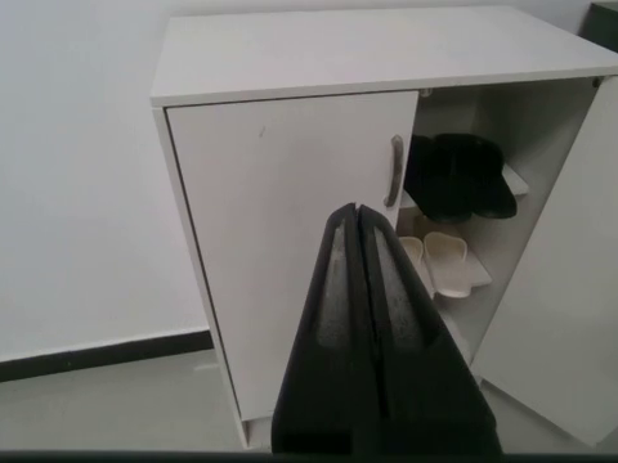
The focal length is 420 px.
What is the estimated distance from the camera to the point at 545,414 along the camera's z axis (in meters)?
0.762

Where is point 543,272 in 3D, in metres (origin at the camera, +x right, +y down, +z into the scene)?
(0.351, 0.061, 0.617)

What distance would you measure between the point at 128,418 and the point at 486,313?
77.7 cm

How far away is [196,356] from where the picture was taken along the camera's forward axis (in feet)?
3.355

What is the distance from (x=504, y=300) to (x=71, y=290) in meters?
0.809

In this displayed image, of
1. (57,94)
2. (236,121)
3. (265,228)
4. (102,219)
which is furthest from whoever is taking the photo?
(102,219)

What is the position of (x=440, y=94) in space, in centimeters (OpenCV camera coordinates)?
(22.6, -23.5, 71.8)

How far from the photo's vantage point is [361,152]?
43.7 cm

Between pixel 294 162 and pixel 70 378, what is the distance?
2.859 feet

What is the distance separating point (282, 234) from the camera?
1.598 ft

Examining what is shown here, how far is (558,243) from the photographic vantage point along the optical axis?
1.909ft

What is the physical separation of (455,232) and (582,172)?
0.316 metres

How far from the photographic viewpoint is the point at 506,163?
66.8 centimetres

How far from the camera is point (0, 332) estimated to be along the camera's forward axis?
89.0cm

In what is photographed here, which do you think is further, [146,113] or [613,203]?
[146,113]

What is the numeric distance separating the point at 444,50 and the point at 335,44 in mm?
119

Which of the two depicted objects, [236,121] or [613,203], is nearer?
[236,121]

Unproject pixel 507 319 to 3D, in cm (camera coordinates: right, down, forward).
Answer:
(33.8, 15.0, 70.4)

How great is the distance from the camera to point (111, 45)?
1.910 feet

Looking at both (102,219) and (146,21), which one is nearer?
(146,21)

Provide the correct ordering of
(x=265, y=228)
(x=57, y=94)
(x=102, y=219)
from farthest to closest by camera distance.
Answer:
(x=102, y=219) → (x=57, y=94) → (x=265, y=228)

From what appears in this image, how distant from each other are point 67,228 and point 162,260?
17.3 centimetres

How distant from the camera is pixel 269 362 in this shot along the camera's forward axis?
656 millimetres
